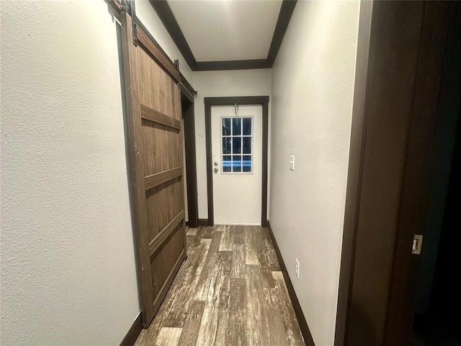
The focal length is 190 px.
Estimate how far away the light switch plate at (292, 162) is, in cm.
160.1
